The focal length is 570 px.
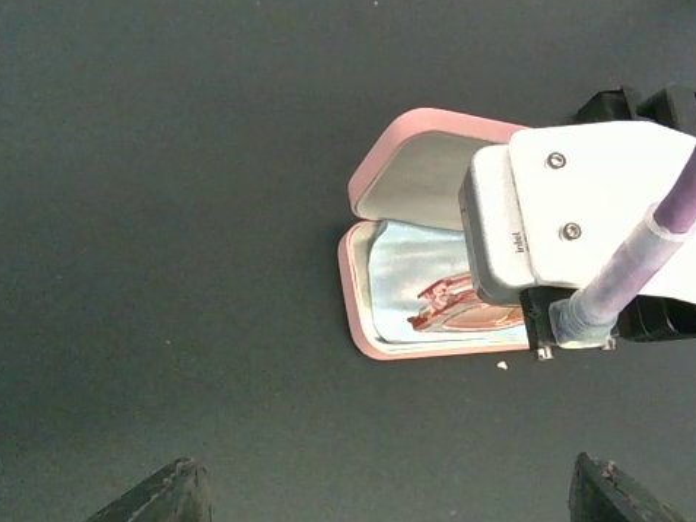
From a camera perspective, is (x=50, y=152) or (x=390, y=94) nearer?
(x=50, y=152)

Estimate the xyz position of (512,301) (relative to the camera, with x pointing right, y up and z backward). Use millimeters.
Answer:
(44, -11, -150)

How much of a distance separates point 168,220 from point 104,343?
0.199ft

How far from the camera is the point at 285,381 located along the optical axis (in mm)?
253

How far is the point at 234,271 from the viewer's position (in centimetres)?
26.3

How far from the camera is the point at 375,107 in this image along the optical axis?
13.50 inches

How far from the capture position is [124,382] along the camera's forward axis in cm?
22.5

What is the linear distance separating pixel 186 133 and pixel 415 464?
0.19 m

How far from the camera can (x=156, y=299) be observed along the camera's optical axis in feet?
0.80

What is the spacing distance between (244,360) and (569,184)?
0.16 metres

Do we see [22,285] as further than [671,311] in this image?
Yes

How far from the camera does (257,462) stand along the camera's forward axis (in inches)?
9.22

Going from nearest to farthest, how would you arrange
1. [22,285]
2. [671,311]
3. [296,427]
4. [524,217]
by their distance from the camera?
[524,217] < [671,311] < [22,285] < [296,427]

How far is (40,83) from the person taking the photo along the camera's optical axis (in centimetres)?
25.9

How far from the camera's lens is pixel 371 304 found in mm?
280

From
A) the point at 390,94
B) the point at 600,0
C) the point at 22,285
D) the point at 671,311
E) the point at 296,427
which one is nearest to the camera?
the point at 671,311

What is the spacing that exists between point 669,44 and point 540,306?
55.0 cm

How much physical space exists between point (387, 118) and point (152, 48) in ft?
0.43

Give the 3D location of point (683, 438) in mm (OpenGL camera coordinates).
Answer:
(222, -117, -354)

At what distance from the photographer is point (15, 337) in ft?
0.71

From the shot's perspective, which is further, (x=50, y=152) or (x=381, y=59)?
(x=381, y=59)

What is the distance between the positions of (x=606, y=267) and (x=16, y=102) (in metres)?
0.24

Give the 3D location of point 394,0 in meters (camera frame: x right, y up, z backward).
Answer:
(0.032, 0.174, -0.390)
